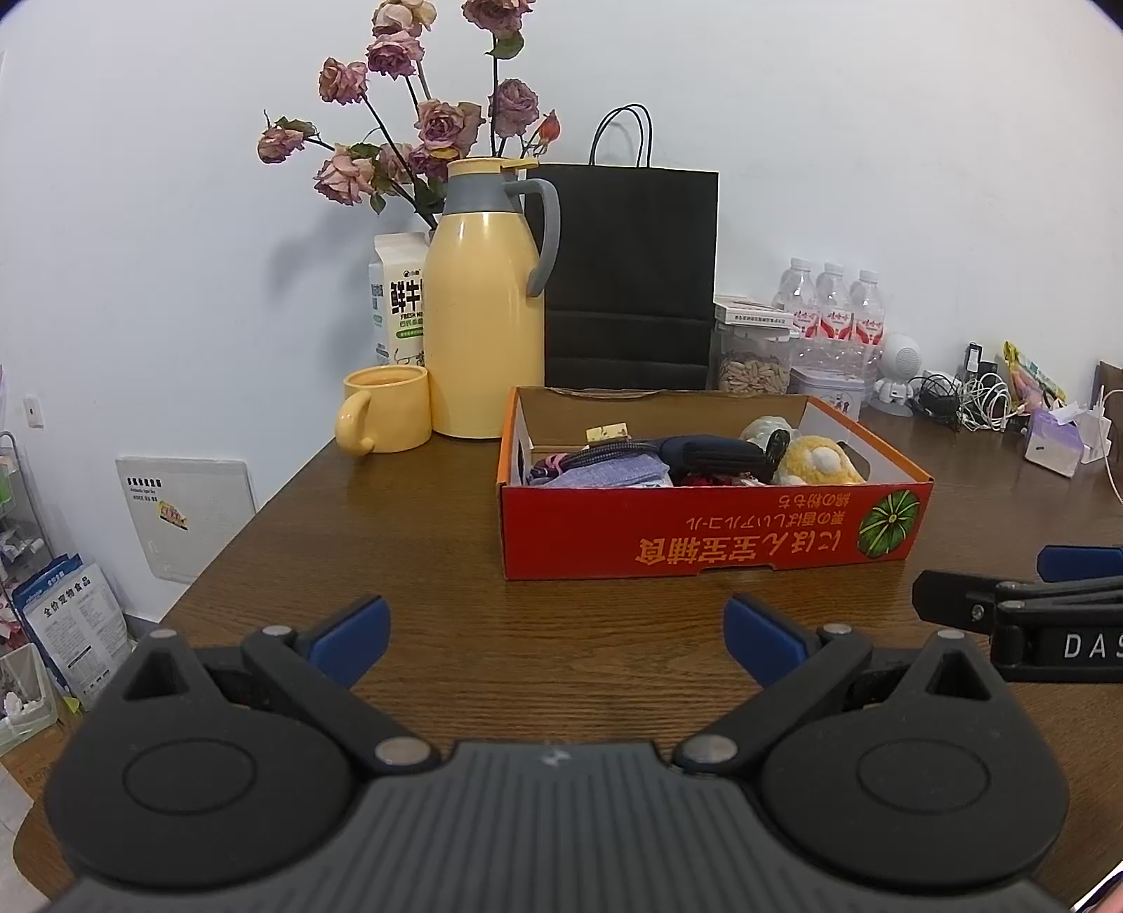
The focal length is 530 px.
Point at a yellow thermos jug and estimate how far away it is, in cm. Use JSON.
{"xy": [485, 310], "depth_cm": 53.0}
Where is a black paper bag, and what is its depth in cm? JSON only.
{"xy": [629, 274], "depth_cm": 65.2}
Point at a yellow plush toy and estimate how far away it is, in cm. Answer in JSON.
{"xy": [818, 461], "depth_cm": 36.1}
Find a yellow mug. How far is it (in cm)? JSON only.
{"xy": [387, 411], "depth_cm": 53.1}
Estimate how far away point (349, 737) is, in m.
0.060
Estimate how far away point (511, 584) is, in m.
0.345
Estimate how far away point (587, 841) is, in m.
0.044
